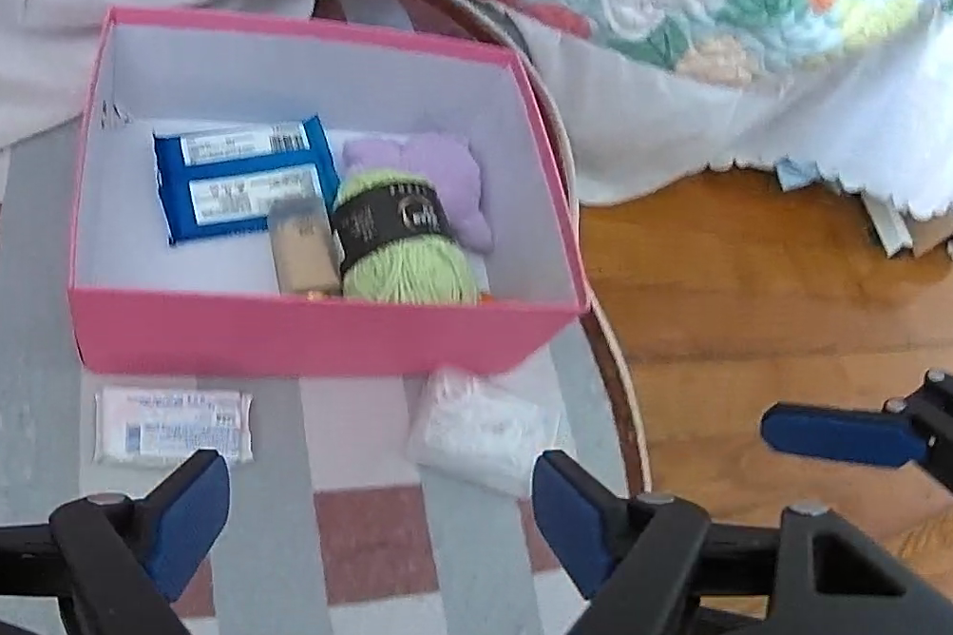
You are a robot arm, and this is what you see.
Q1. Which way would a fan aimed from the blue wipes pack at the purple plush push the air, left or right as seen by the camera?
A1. Right

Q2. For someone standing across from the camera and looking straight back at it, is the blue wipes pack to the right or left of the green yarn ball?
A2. Right

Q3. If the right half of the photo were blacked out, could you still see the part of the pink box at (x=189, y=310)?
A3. Yes

